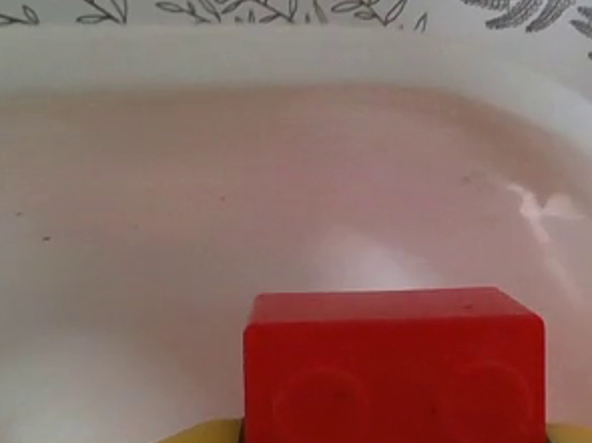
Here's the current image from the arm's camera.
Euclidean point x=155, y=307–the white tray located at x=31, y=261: 19 mm
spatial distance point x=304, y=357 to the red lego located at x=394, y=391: 10 mm
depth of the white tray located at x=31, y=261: 111 mm
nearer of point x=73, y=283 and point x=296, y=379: Point x=296, y=379
